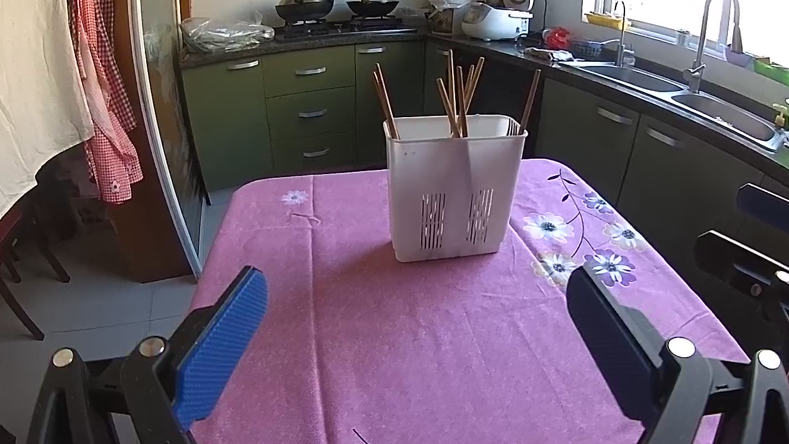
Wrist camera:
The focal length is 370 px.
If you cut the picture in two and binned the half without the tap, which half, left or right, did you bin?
Left.
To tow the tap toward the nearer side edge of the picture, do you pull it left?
No.
